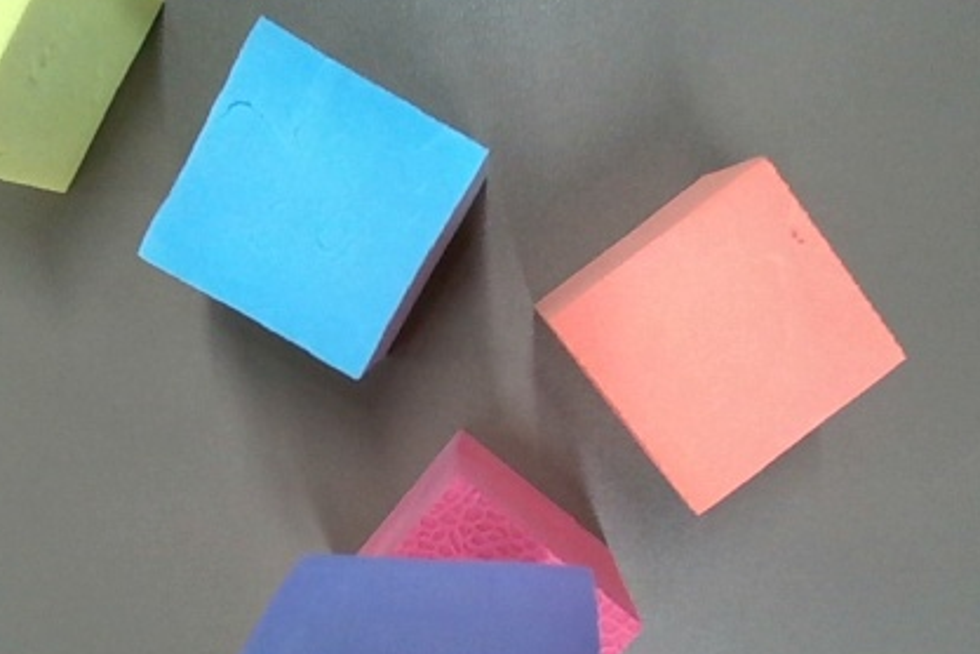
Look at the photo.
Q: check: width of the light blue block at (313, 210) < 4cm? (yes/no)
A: No
